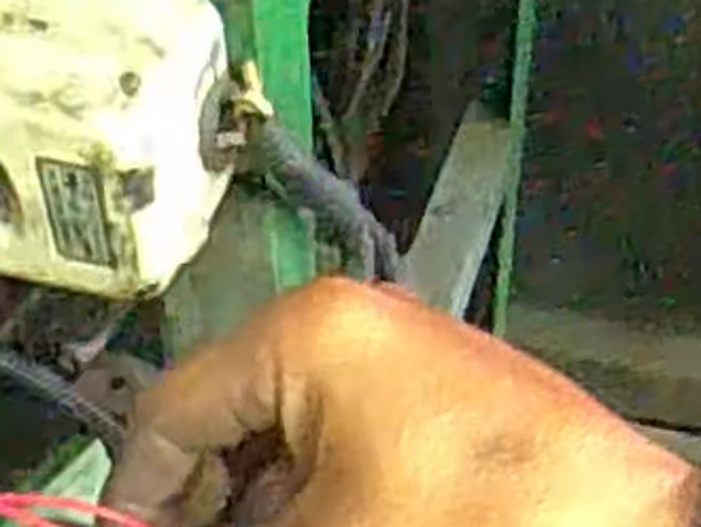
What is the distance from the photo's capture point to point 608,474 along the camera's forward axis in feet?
0.828

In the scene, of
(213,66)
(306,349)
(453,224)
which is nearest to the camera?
(306,349)

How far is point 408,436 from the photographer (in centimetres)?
25.9

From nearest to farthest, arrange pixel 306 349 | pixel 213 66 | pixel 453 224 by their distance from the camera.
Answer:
pixel 306 349
pixel 213 66
pixel 453 224

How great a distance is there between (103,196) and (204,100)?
38 mm

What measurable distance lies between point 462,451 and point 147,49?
119 millimetres

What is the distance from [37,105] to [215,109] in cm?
4.7

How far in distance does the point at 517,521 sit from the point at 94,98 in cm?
13.0

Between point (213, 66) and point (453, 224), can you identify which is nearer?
point (213, 66)

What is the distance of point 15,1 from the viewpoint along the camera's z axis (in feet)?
1.048

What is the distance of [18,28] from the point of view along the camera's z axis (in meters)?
0.312

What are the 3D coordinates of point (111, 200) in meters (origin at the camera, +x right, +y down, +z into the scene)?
(-0.054, -0.014, 0.305)

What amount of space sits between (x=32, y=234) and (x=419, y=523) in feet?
0.408

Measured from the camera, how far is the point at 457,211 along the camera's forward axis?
878mm

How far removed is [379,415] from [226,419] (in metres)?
0.040

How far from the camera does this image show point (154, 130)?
0.997 ft

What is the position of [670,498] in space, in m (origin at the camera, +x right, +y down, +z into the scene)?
(0.063, 0.046, 0.252)

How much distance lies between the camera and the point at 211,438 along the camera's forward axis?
287 mm

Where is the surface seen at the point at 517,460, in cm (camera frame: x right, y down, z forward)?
(3.3, 3.9, 25.6)

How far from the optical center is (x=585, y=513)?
25.1 centimetres

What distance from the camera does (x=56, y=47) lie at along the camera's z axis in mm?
306

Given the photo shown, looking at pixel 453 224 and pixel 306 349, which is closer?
pixel 306 349
